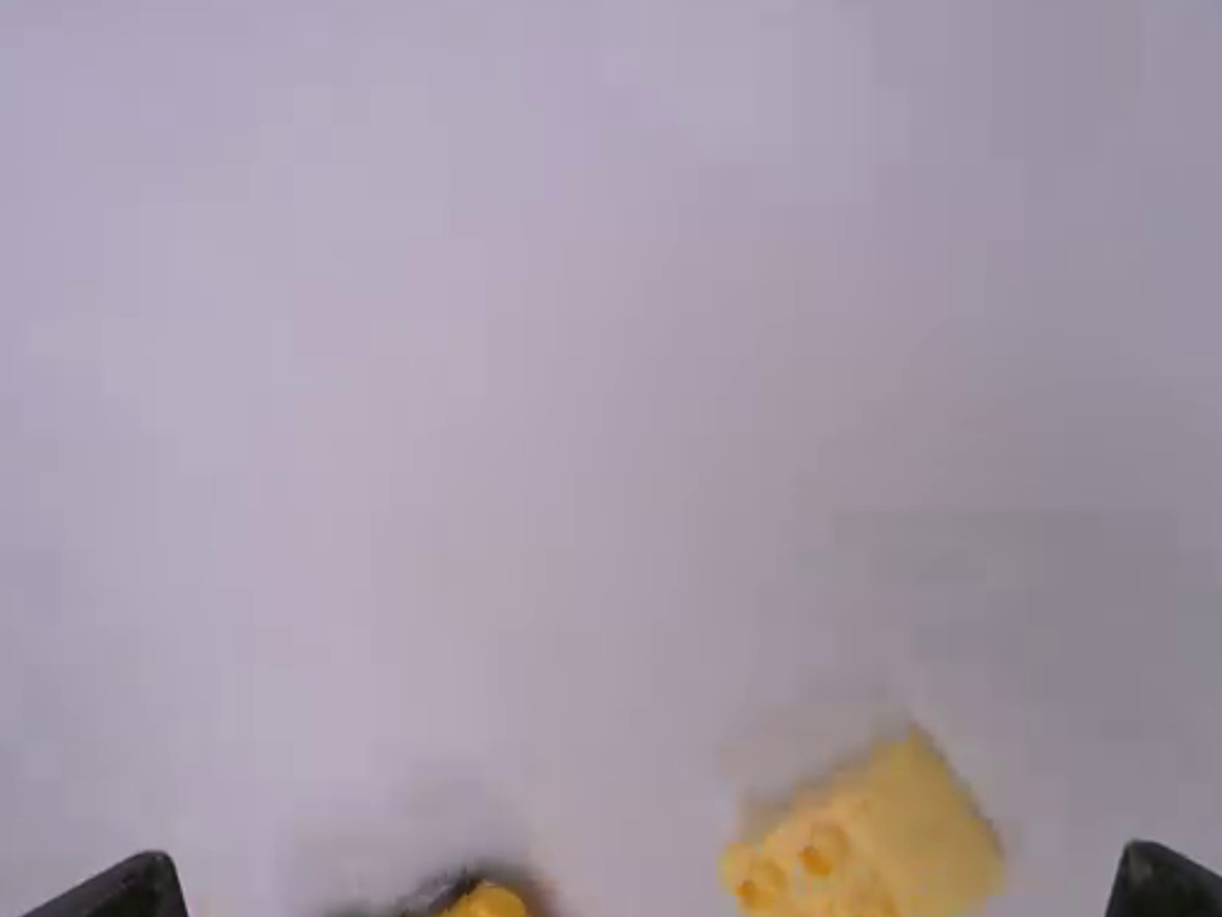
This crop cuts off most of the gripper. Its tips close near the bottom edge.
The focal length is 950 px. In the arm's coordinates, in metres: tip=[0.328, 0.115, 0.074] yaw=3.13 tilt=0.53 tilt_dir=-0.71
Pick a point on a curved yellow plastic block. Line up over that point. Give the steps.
Curved yellow plastic block: pixel (862, 872)
Going straight down, the gripper lands at: (869, 668)
Gap right in the image: about 0.002 m
Gap up in the image: about -0.036 m
Image right, in the arm's axes = (cos(yaw), sin(yaw)) = (cos(3.13), sin(3.13)) = (-1.000, 0.012)
Image up, in the arm's axes = (-sin(yaw), cos(yaw)) = (-0.012, -1.000)
Move = gap right * image right + gap up * image up = 0.002 * (-1.000, 0.012) + (-0.036) * (-0.012, -1.000) = (-0.002, 0.036) m
Goal = tip + move = (0.328, 0.115) + (-0.002, 0.036) = (0.326, 0.151) m
Length of the move = sqrt((-0.002)^2 + 0.036^2) = 0.036 m
Lined up already (within 0.02 m)? 0.036 >= 0.02, so no
